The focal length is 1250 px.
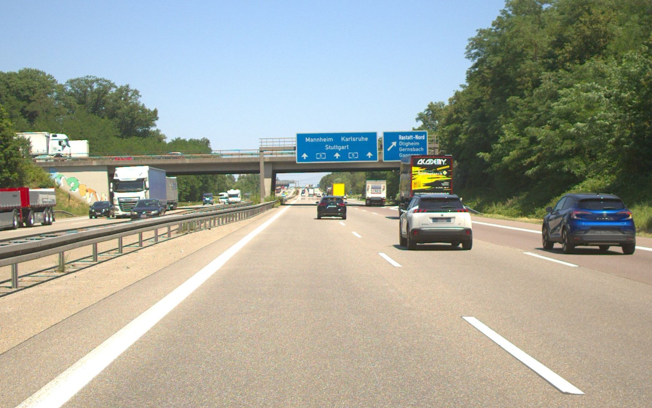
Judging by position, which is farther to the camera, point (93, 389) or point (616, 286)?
point (616, 286)

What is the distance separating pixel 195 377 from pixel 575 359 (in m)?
3.72

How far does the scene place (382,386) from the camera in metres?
10.0

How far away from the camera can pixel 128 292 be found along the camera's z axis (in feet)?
65.0

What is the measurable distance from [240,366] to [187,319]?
4.22 m

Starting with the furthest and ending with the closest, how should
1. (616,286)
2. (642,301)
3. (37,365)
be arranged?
(616,286), (642,301), (37,365)

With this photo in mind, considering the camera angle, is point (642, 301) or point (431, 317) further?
point (642, 301)

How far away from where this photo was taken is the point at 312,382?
10.4m

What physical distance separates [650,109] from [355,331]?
5728cm

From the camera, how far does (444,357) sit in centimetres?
1188

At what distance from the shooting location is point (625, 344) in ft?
43.1

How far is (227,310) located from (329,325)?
237cm

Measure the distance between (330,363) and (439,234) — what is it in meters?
21.1

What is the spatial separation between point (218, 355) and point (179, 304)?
18.7 ft

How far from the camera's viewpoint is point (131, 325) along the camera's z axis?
14.6 metres

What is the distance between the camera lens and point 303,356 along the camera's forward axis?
12005 millimetres

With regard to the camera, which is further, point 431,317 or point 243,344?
point 431,317

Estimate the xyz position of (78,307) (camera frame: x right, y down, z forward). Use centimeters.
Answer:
(-339, 140, 1705)

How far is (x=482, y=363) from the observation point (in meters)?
11.4

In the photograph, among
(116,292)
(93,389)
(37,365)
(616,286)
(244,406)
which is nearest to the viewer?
(244,406)

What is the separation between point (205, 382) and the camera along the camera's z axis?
10292 mm

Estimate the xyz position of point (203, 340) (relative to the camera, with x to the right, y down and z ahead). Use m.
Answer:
(-1.29, 1.42, 13.15)

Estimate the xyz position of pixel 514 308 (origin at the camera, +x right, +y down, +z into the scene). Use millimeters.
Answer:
(2619, 1442, 17398)
